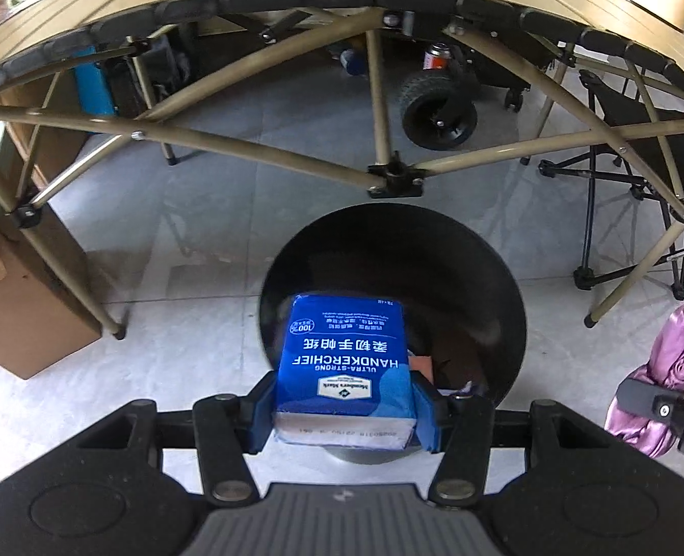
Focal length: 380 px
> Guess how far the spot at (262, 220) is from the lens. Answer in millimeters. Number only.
694
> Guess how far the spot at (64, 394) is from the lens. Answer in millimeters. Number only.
497
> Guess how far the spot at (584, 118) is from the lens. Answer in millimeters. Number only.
236
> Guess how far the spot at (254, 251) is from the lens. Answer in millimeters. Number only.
656
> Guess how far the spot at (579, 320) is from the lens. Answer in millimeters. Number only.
592
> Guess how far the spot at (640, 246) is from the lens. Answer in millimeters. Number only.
699
